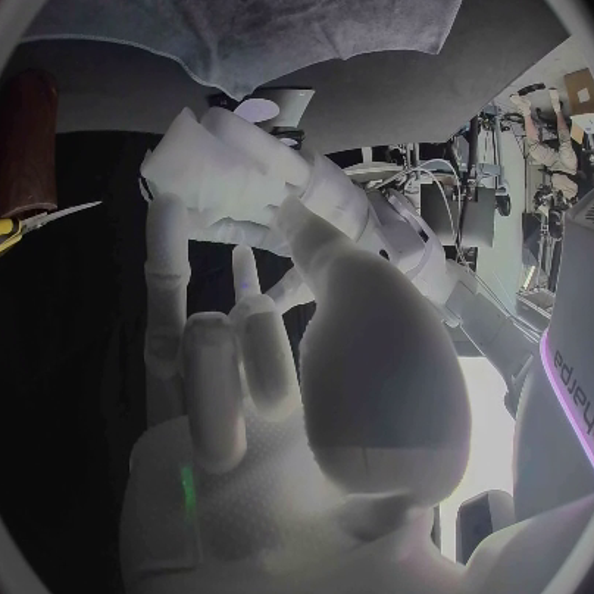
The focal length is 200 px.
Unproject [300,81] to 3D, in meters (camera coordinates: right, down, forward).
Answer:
(0.007, -0.267, 0.235)

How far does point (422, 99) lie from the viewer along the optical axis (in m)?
0.261

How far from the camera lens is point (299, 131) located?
16.48 inches

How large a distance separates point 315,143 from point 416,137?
31.4 cm

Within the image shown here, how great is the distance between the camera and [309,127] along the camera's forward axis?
0.409m

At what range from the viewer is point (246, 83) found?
0.211 meters

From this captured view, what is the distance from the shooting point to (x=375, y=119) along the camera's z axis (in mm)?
374

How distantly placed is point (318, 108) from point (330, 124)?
0.095 m

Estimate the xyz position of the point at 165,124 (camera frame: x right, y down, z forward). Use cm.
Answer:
(-22.5, -23.9, 24.3)

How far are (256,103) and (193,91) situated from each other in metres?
0.111

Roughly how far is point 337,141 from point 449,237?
3.511 feet

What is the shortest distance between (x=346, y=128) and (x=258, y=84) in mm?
297

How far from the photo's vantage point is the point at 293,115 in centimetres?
33.5

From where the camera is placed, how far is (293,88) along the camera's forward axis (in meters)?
0.250

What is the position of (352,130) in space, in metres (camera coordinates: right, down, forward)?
(0.147, -0.354, 0.440)

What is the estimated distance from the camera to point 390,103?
0.298 meters

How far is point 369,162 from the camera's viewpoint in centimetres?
138.6
